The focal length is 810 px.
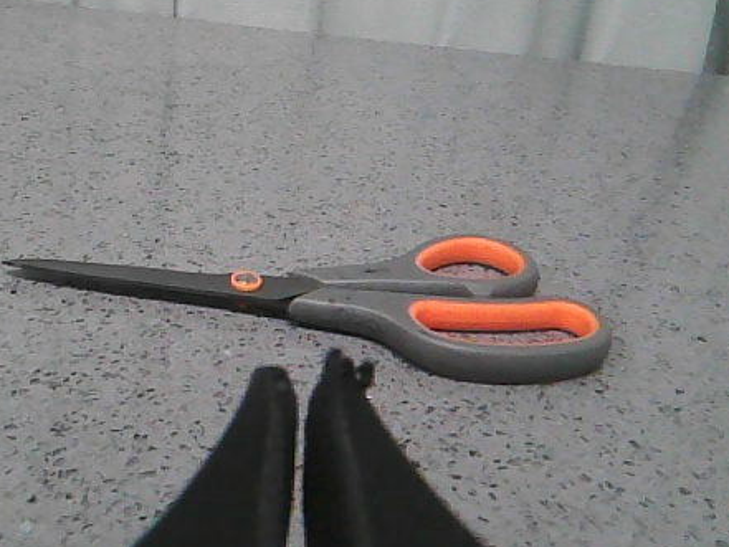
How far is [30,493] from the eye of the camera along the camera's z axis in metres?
0.198

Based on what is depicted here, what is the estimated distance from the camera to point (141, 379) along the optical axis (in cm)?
23.8

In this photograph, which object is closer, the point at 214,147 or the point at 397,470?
the point at 397,470

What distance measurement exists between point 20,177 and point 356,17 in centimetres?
33.1

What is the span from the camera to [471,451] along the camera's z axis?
0.236 metres

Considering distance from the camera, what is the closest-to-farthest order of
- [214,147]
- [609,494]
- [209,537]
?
[209,537]
[609,494]
[214,147]

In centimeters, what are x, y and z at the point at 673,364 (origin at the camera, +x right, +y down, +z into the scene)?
(10.4, 3.0, 28.9)

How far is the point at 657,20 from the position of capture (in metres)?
0.602

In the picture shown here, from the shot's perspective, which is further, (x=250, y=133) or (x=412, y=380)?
(x=250, y=133)

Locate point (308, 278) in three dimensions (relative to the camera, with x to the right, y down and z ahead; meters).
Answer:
(-0.020, 0.002, 0.284)

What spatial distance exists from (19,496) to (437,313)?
140mm

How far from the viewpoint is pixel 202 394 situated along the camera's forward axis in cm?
23.7

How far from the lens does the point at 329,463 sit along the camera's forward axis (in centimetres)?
9.1

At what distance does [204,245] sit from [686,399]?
6.85 inches

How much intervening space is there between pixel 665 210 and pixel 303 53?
0.260 metres

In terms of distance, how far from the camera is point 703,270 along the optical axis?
13.88 inches

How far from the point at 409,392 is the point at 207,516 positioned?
180 millimetres

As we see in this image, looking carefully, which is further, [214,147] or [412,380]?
[214,147]

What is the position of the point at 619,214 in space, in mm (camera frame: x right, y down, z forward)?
(118, -28, 390)

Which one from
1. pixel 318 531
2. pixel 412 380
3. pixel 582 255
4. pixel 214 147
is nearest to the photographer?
pixel 318 531

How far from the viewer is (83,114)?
0.400m

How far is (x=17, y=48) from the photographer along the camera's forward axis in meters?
0.471

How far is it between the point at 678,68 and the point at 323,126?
0.332m
